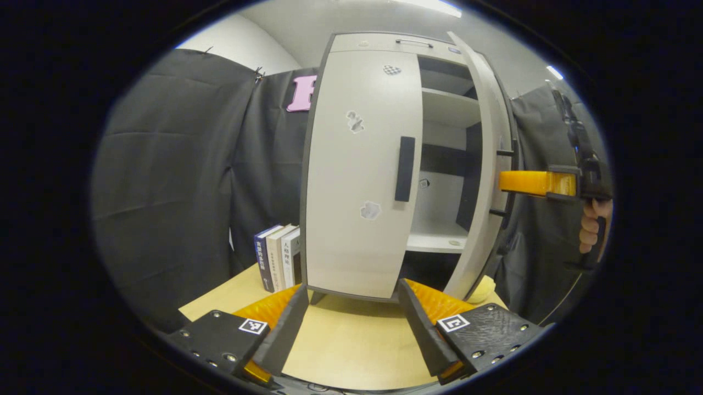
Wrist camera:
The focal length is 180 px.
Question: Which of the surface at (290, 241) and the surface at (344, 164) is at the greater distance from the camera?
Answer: surface at (290, 241)

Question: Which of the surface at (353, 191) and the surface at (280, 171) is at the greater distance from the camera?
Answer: surface at (280, 171)

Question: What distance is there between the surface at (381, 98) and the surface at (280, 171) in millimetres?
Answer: 748

